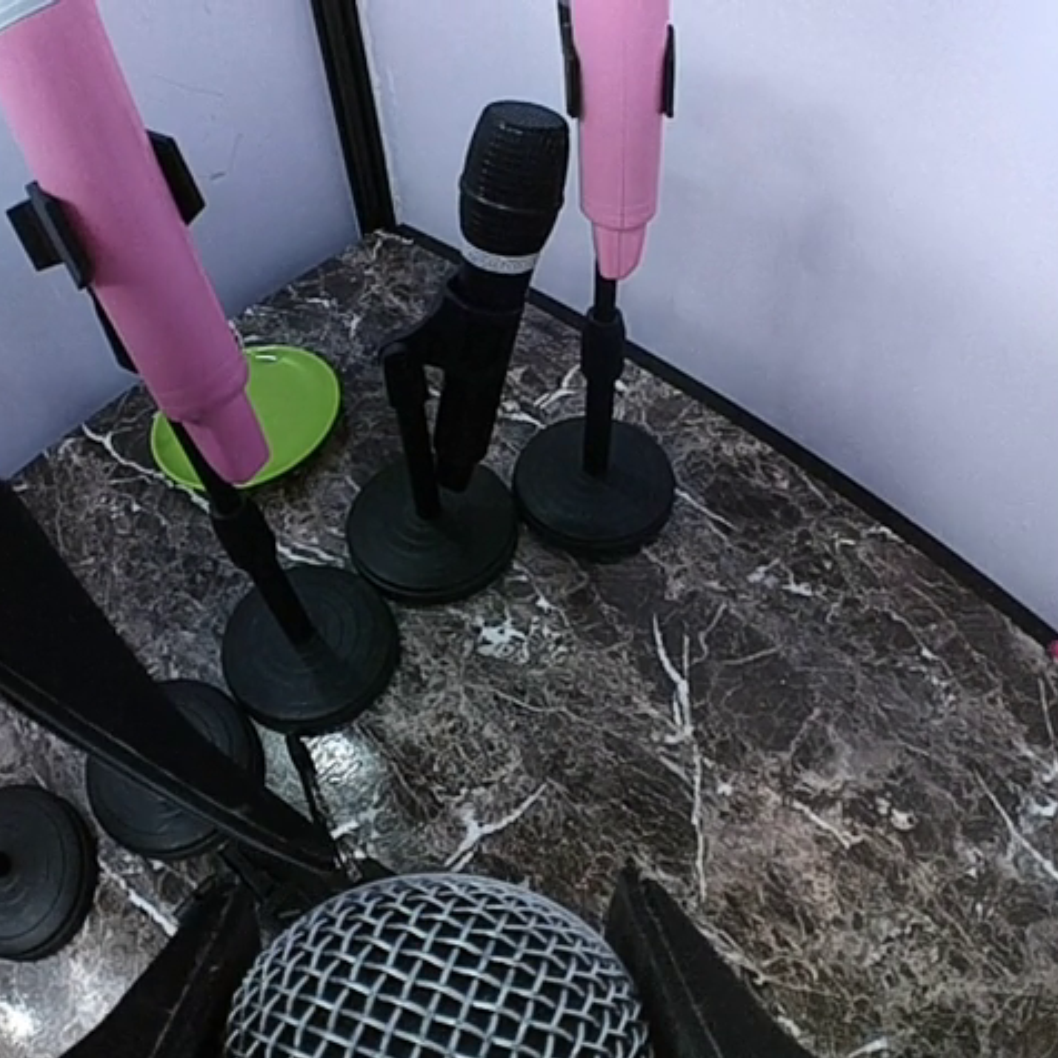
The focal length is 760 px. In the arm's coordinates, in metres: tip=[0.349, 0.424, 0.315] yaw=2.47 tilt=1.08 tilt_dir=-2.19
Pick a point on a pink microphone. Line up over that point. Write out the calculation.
Pink microphone: pixel (47, 61)
Spot straight below the gripper: (492, 993)
Gap right in the image ≈ -0.088 m
Gap up in the image ≈ 0.167 m
Image right, in the arm's axes = (cos(yaw), sin(yaw)) = (cos(2.47), sin(2.47)) = (-0.783, 0.622)
Image up, in the arm's axes = (-sin(yaw), cos(yaw)) = (-0.622, -0.783)
Move = gap right × image right + gap up × image up = -0.088 × (-0.783, 0.622) + 0.167 × (-0.622, -0.783) = (-0.035, -0.185) m
Goal = tip + move = (0.349, 0.424) + (-0.035, -0.185) = (0.314, 0.239) m
Length of the move = √((-0.035)² + (-0.185)²) = 0.188 m
Lined up before the move (within 0.02 m)? 0.188 ≥ 0.02, so no
